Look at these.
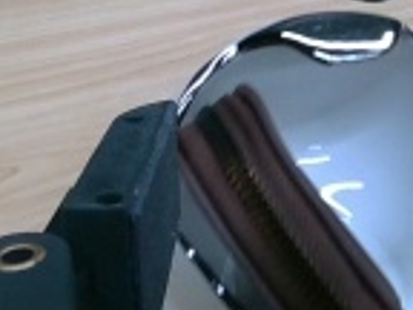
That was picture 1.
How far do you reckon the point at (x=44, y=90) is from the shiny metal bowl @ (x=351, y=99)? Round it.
roughly 0.18 m
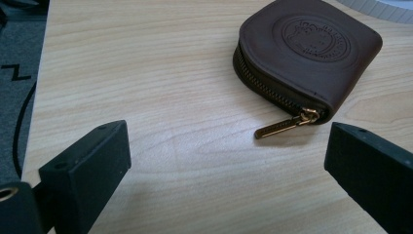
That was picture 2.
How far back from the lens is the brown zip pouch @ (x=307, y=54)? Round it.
Looks like 0.14 m.
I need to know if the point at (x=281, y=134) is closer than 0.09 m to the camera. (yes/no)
No.
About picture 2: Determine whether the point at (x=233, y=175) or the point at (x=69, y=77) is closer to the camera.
That's the point at (x=233, y=175).
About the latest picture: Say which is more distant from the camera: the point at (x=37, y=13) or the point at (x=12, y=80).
The point at (x=37, y=13) is further away.
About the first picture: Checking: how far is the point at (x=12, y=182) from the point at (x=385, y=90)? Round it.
Around 0.18 m, point to point.
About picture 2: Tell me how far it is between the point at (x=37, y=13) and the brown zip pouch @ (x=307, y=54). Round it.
About 1.36 m.
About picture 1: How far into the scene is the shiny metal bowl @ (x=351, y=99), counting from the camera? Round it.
Around 0.25 m.
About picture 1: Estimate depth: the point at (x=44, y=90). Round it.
It's roughly 0.35 m from the lens.
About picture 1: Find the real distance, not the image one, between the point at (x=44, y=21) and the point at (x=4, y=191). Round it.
Estimated: 0.14 m.
